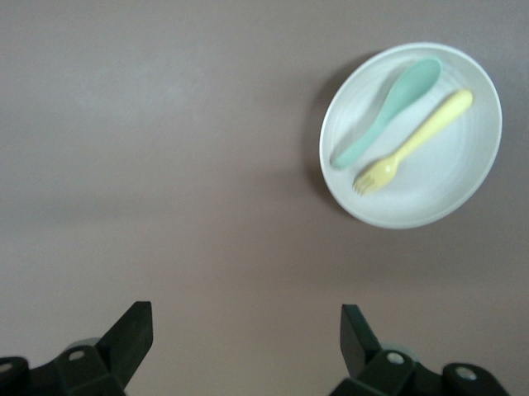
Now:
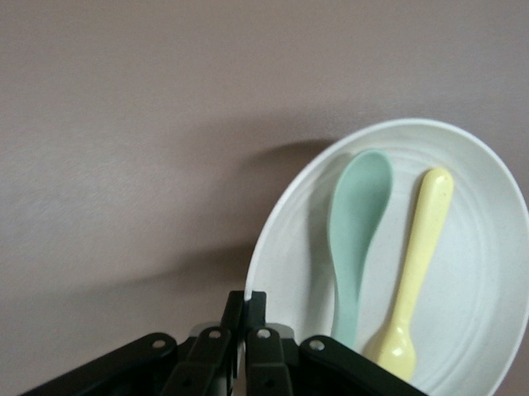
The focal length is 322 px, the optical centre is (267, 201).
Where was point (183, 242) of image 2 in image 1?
[282, 84]
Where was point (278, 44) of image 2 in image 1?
out of view
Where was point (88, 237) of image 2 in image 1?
[230, 72]
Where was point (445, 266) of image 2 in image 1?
[444, 128]
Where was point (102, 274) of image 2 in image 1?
[234, 96]
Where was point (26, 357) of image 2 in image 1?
[189, 137]
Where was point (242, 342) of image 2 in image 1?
on the gripper
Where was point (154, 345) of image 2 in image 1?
on the gripper
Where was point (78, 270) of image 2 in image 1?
[222, 91]
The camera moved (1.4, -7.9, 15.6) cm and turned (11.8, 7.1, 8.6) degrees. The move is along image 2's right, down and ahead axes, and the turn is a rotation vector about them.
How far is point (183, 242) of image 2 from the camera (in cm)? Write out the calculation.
Match in image 1: (282, 84)
Lens distortion: small
Without the rotation = (282, 84) rotated by (-11.8, -7.1, -8.6) degrees = (230, 156)
Disparity in y = 156 - 242 = -86 px
Pixels from centre = 156 - 201 = -45 px
Depth = (focal length · move down - pixels from centre · move ahead) / disparity = (322 · (-7.9) - (-45) · 15.6) / (-86) = (-2543.8 - (-702)) / (-86) = -1841.8 / (-86) = 21.4 cm
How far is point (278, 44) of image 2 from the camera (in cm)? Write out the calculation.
Match in image 1: out of view, so can't triangulate
Depth by eye ≈ 20.6 cm
